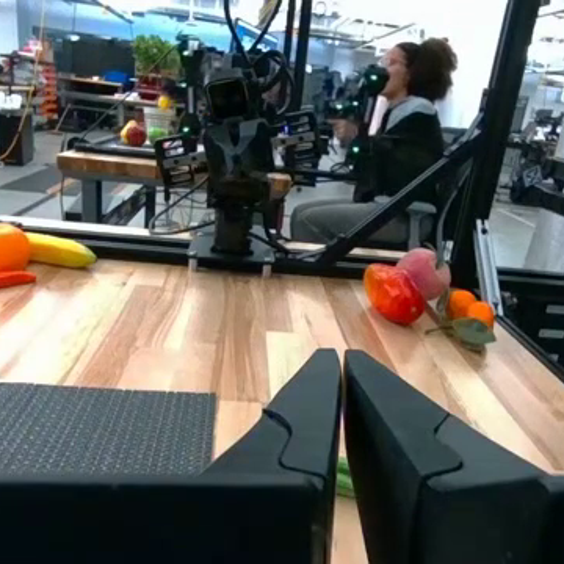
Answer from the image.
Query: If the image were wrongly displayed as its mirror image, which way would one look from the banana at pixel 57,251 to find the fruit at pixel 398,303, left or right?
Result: Left.
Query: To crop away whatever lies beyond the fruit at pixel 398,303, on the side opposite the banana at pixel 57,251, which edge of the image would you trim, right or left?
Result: Right.
